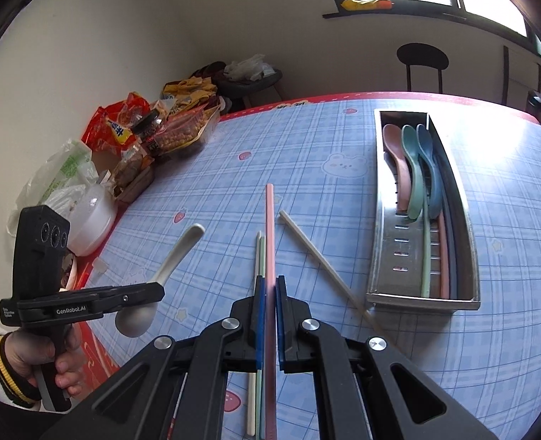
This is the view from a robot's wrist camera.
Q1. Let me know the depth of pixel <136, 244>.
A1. Around 36.1 cm.

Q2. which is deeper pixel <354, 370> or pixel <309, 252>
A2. Pixel <309, 252>.

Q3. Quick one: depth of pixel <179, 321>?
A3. Around 22.8 cm.

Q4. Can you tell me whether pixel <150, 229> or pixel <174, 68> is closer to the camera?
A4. Pixel <150, 229>.

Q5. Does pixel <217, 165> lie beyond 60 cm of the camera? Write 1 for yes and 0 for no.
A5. 0

